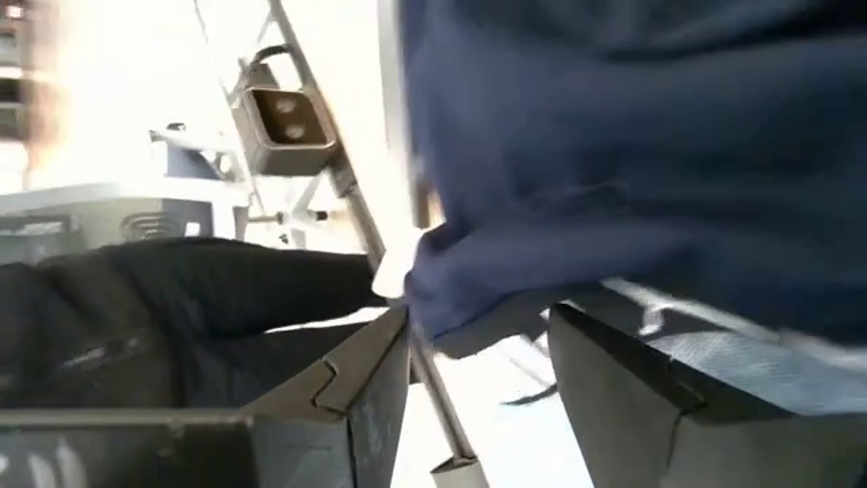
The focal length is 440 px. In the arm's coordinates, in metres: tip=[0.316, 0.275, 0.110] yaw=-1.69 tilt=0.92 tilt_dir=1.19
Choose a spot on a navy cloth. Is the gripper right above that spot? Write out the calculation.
Navy cloth: pixel (640, 128)
Spot straight below the gripper: (492, 317)
Error right in the picture ~ 0.043 m
Error up in the picture ~ 0.042 m
Picture right, in the arm's axes = (cos(yaw), sin(yaw)) = (cos(-1.69), sin(-1.69)) = (-0.119, -0.993)
Picture up, in the arm's axes = (-sin(yaw), cos(yaw)) = (0.993, -0.119)
Move = error right * picture right + error up * picture up = 0.043 * (-0.119, -0.993) + 0.042 * (0.993, -0.119) = (0.037, -0.048) m
New position = tip + move = (0.316, 0.275) + (0.037, -0.048) = (0.353, 0.227) m
Length of the move = sqrt(0.037**2 + (-0.048)**2) = 0.061 m
Lined up (within 0.02 m)? 0.061 >= 0.02, so no
